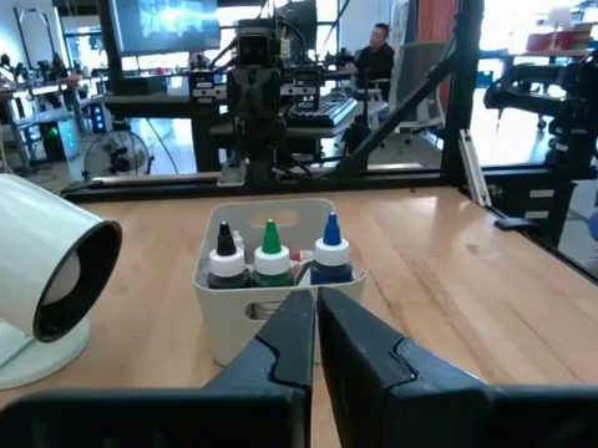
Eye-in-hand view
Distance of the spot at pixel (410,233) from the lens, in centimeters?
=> 55.5 cm
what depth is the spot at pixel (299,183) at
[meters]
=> 0.738 m
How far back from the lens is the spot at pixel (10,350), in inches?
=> 12.9 in
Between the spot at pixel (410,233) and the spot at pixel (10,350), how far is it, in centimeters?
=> 46.8 cm
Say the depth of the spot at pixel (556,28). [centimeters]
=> 299.6 cm
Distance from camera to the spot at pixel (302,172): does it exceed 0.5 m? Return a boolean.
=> True
